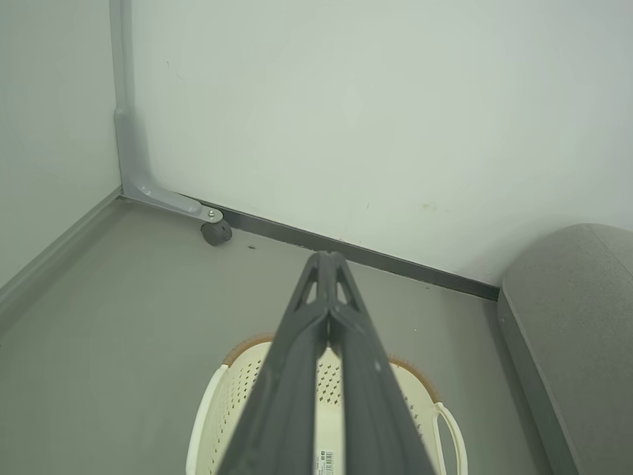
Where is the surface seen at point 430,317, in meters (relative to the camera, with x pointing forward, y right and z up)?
(0.766, 0.281, -0.197)

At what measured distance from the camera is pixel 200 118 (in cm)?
66.0

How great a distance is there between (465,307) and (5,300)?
0.940m

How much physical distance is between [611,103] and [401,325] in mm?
579

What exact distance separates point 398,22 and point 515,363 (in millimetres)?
696

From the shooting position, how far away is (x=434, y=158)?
64.9cm

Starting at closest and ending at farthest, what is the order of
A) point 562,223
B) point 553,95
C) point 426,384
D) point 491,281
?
point 426,384
point 553,95
point 562,223
point 491,281

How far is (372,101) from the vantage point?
597 mm

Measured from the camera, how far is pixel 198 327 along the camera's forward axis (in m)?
0.587

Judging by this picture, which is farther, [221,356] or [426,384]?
[221,356]

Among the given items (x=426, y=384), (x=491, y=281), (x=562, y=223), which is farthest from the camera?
(x=491, y=281)

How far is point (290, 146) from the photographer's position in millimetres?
672

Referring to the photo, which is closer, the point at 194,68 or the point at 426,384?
the point at 426,384

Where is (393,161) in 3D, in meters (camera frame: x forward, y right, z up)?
(0.666, 0.160, 0.156)

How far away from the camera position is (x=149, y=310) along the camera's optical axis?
23.08 inches

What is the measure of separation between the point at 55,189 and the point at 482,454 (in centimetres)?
87.0

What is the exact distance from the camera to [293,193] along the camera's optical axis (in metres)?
0.743

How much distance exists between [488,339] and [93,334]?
0.831 meters

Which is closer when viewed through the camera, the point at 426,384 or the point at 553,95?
the point at 426,384

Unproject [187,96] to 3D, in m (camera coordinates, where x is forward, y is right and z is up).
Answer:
(0.634, -0.251, 0.274)

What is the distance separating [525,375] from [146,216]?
896mm

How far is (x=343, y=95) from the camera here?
0.598 meters

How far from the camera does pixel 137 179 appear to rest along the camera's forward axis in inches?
27.56
